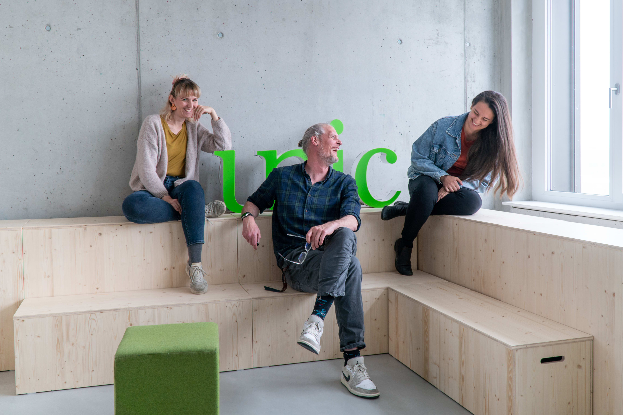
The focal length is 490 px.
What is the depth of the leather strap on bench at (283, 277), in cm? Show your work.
Endpoints: (264, 289), (288, 267)
Real size ≈ 18.6 cm
Size in pixels = √((288 − 264)² + (289 − 267)²) = 33 px
Distance from the camera = focal length × real size ÷ size in pixels = 490 × 18.6 ÷ 33 = 276.2 cm
